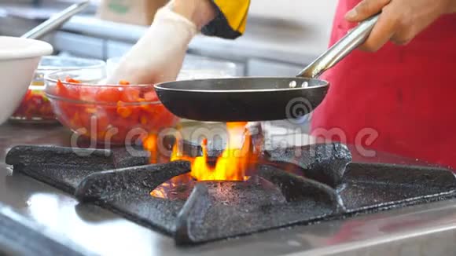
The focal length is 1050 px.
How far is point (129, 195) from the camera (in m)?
1.289
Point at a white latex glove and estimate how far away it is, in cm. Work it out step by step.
Location: (157, 51)
Endpoints: (116, 83), (188, 20)
Span in pixels = √((188 - 116)² + (83 - 20)²) = 96 px
Actual span ≈ 16.3 cm
Distance from the camera = focal length × actual span / span in pixels = 1050 × 16.3 / 96 = 178.3 cm
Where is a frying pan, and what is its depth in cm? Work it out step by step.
Location: (260, 89)
Endpoints: (174, 113), (376, 20)
Span in pixels = √((376 - 174)² + (113 - 20)²) = 222 px
Actual span ≈ 29.5 cm
Distance from the camera = focal length × actual span / span in pixels = 1050 × 29.5 / 222 = 139.5 cm
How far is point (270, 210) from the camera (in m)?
1.238
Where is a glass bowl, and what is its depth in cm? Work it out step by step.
Location: (105, 108)
Endpoints: (45, 93), (174, 124)
Span in pixels = √((174 - 45)² + (124 - 93)²) = 133 px
Actual span ≈ 20.5 cm
Distance from the camera = focal length × actual span / span in pixels = 1050 × 20.5 / 133 = 161.8 cm
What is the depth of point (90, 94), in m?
1.609
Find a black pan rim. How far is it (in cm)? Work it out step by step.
Location: (250, 78)
Endpoints: (154, 87), (329, 84)
Span in pixels = √((329 - 154)² + (87 - 84)²) = 175 px
Actual span ≈ 24.1 cm
Distance from the camera = focal length × actual span / span in pixels = 1050 × 24.1 / 175 = 144.6 cm
